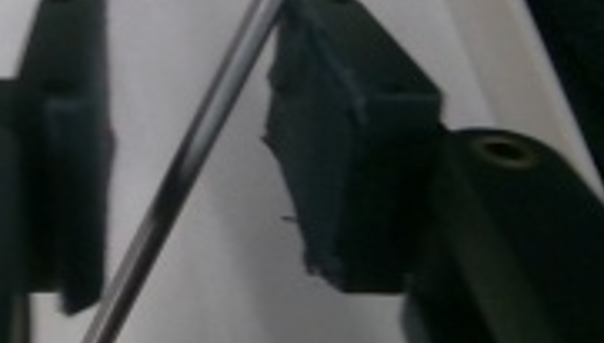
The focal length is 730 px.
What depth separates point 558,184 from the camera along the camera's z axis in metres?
0.082

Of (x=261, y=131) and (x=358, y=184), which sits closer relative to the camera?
(x=358, y=184)

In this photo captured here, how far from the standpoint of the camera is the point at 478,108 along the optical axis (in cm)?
16.0

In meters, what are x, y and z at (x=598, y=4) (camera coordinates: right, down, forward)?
(0.067, -0.039, 0.183)

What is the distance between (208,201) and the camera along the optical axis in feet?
0.504

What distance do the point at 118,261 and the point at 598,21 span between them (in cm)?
12.4

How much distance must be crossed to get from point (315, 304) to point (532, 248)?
0.088 m

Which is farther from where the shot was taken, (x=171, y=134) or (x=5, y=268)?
(x=171, y=134)

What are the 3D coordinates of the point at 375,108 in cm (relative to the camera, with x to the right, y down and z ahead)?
(0.8, -0.7, 8.3)

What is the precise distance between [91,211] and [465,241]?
4.1 cm

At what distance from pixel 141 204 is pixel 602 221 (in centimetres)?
9.7

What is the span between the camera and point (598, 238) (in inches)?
2.97

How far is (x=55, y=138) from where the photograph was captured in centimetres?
7.6

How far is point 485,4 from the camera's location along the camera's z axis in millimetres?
156

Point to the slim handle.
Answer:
(221, 94)

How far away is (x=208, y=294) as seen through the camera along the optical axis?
0.504 ft

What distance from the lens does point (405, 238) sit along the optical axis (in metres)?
0.093

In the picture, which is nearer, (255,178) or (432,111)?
(432,111)
